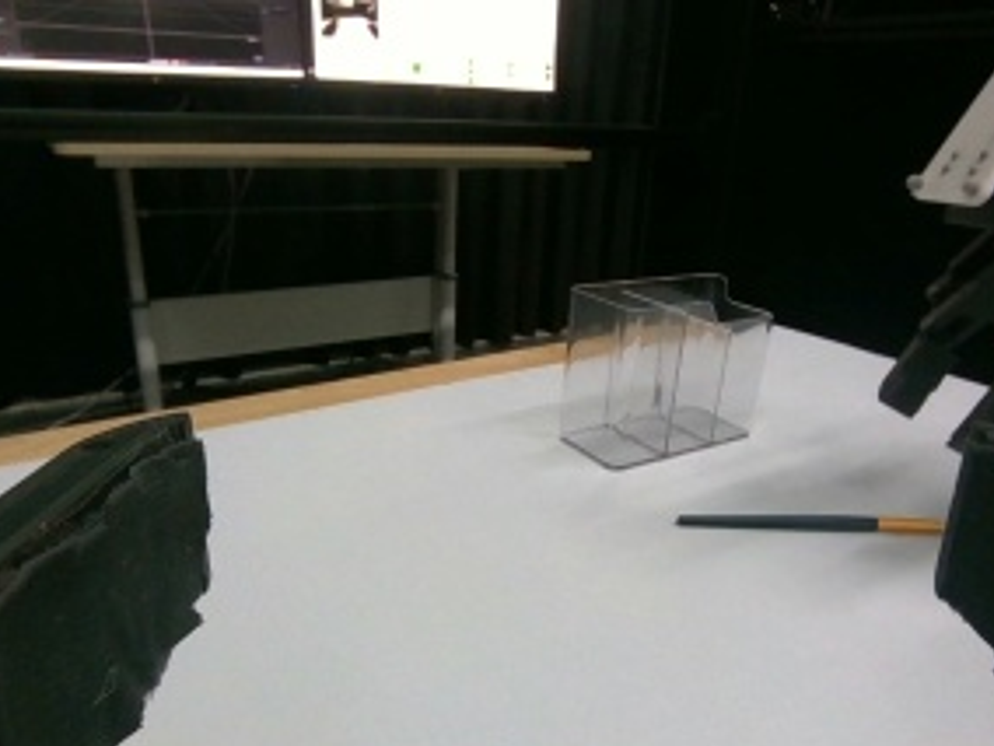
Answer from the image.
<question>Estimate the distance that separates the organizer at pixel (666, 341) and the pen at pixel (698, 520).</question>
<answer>around 108 millimeters</answer>
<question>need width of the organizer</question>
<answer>around 133 millimeters</answer>
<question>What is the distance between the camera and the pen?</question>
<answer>around 410 millimeters</answer>
